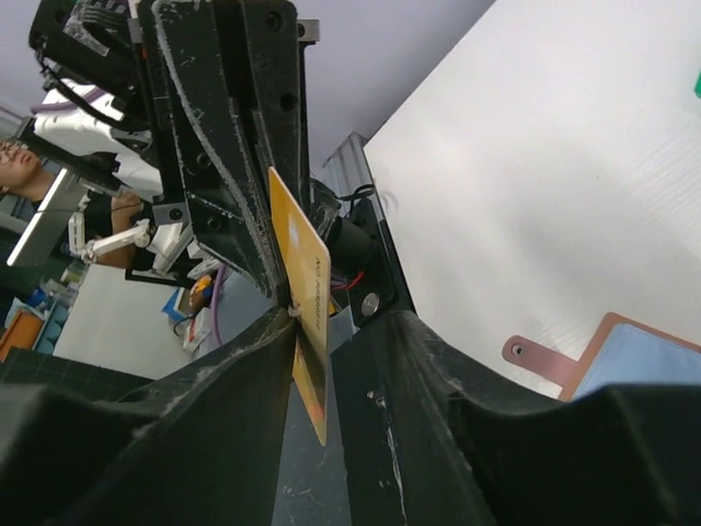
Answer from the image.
Ranking the surface at 157,55 and the surface at 642,113 by depth, the farther comes out as the surface at 642,113.
Between the surface at 498,58 and the surface at 434,393, the more distant from the lens is the surface at 498,58.
A string stretched from the surface at 498,58 to the surface at 157,55 would measure 46.6 centimeters.
The surface at 524,73 and the surface at 288,358 differ in depth, and the closer of them is the surface at 288,358.
